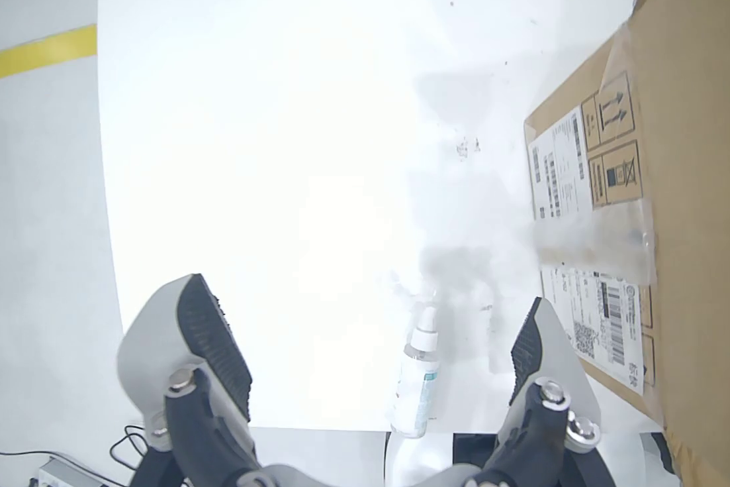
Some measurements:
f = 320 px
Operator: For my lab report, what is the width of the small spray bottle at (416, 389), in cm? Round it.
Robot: It's about 4 cm across.
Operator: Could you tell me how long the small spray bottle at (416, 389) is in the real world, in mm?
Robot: Around 141 mm, longest side.
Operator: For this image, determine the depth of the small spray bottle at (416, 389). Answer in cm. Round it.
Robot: 32 cm from the camera.
